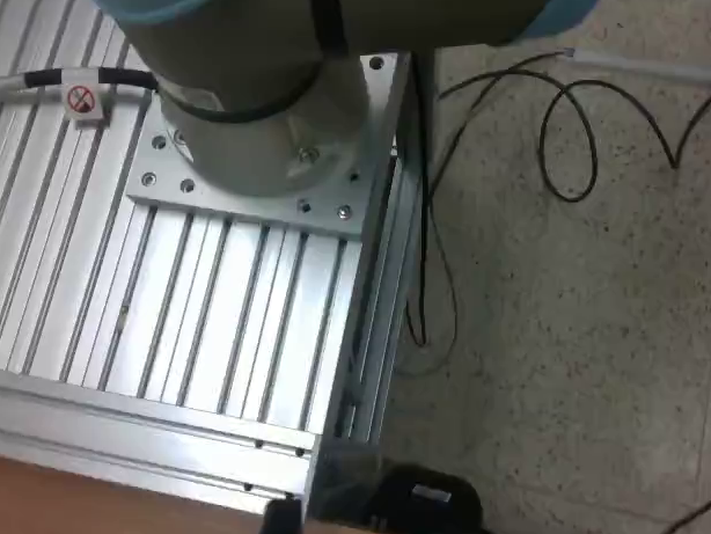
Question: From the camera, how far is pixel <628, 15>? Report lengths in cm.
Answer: Around 144.2 cm.

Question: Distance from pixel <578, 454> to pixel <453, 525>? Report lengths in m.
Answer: Around 0.507 m.

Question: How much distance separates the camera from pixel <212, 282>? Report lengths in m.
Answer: Around 0.531 m.

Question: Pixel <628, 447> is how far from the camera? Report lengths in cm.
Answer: Around 122.9 cm.

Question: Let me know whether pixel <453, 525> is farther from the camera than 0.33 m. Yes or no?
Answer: Yes.

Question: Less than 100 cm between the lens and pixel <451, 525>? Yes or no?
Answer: Yes.

